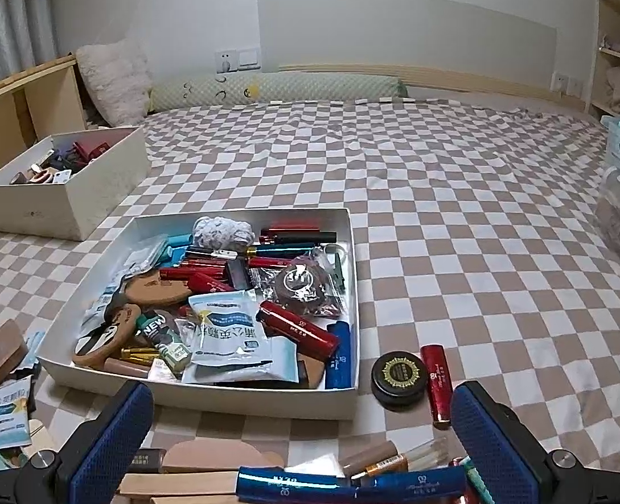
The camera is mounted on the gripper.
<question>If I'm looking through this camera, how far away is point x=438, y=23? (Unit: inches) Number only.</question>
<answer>40.7</answer>
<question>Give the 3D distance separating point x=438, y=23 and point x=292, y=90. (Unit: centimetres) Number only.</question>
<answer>60.8</answer>
